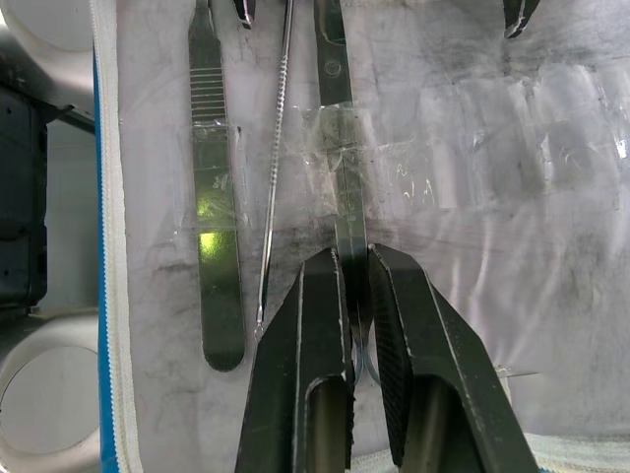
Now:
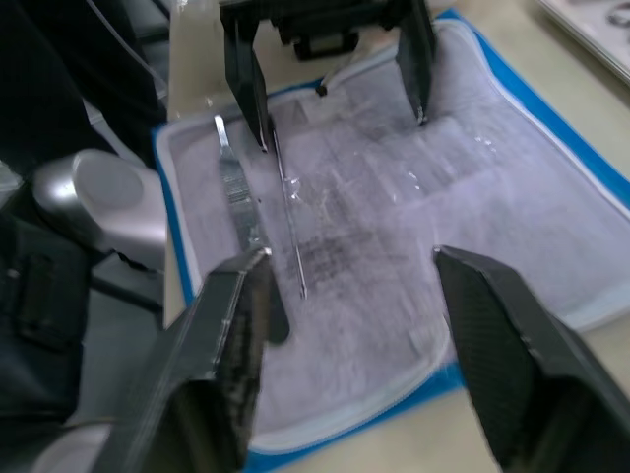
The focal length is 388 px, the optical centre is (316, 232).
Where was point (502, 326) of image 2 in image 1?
on the gripper
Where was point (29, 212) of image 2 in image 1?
out of view
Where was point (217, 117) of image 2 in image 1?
out of view
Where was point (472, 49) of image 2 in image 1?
out of view
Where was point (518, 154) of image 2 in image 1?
out of view
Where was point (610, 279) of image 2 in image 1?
out of view
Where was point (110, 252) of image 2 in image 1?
[68, 107]
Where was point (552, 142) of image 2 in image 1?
out of view
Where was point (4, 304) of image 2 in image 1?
out of view
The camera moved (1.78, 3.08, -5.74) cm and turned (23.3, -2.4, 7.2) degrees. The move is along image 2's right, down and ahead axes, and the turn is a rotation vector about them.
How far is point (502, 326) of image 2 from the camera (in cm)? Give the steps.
Match in image 1: it moves with the camera, so can't triangulate
Depth by eye ≈ 6.3 cm
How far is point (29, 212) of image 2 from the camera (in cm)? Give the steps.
Match in image 1: out of view, so can't triangulate
Depth by eye ≈ 30.8 cm
